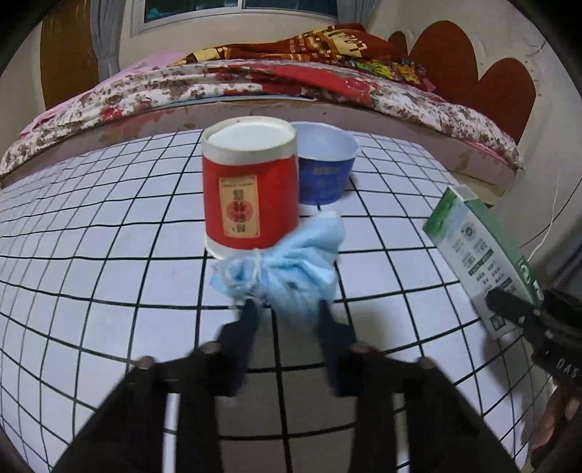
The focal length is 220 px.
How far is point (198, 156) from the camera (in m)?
0.237
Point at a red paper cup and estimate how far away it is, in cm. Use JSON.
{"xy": [249, 155], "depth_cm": 9.6}
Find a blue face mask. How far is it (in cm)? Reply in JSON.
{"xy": [291, 275], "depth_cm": 11.0}
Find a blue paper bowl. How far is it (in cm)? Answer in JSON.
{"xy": [326, 150], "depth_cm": 19.7}
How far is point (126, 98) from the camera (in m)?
0.266
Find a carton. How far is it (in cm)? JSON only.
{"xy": [473, 232], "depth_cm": 12.6}
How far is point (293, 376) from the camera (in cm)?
10.3
